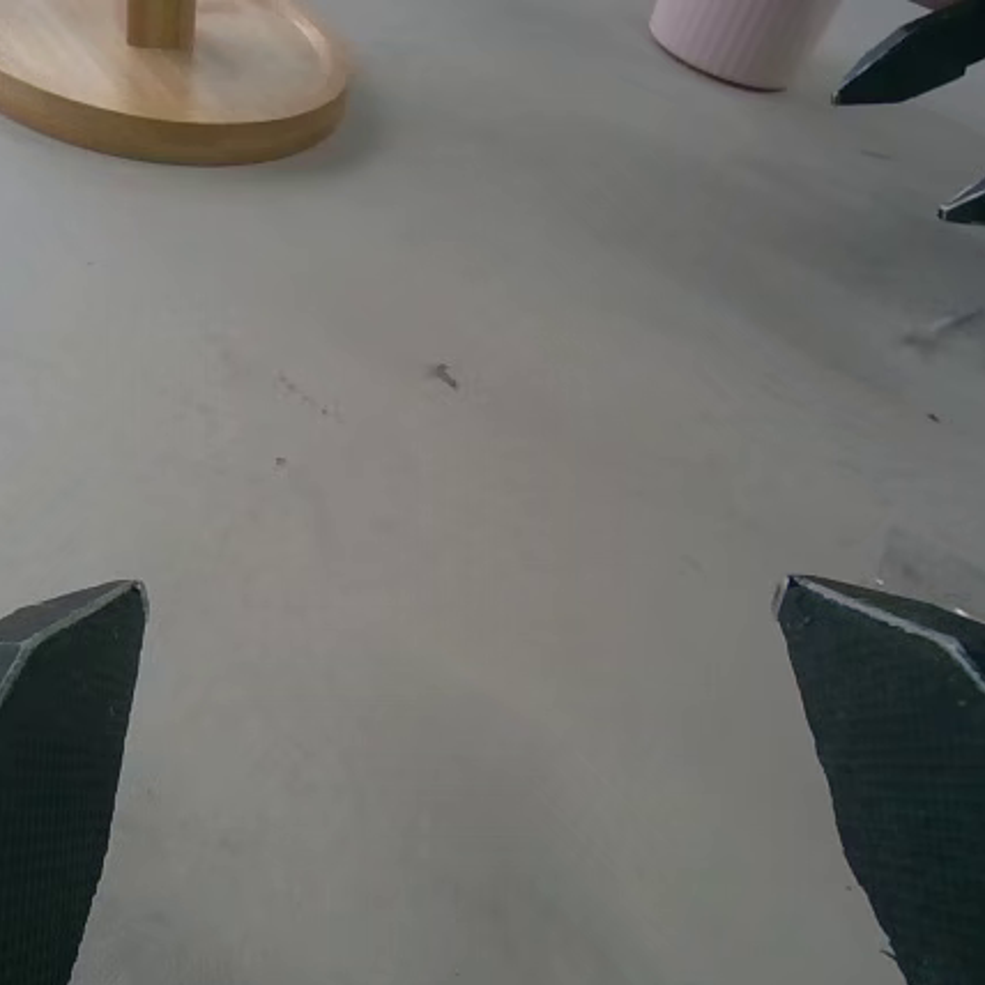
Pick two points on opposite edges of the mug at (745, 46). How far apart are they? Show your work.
True span ~ 6.2 cm
Edges: (661, 46), (813, 46)
Span in pixels = 813 - 661 = 152 px
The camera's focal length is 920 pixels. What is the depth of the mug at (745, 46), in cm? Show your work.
Distance from the camera = focal length * true span / span in pixels = 920 * 6.2 / 152 = 37.5 cm
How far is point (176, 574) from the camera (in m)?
0.16
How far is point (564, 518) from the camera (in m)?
0.19
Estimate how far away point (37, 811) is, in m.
0.07
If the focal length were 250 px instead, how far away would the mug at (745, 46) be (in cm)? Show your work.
Distance from the camera = focal length * true span / span in pixels = 250 * 6.2 / 152 = 10.2 cm
